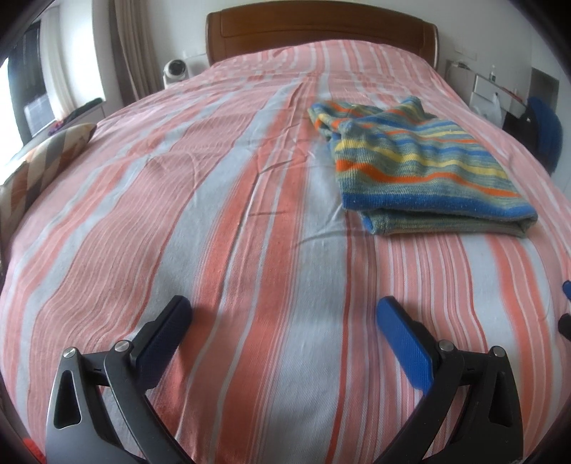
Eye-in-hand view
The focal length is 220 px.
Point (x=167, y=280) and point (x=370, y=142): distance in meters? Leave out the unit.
0.153
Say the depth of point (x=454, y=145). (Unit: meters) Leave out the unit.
0.136
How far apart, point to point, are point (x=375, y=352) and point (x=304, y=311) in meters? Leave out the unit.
0.034
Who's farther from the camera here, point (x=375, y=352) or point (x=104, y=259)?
point (x=104, y=259)
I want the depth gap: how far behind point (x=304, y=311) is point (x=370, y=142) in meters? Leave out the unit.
0.052
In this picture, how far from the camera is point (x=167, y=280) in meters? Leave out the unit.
0.097
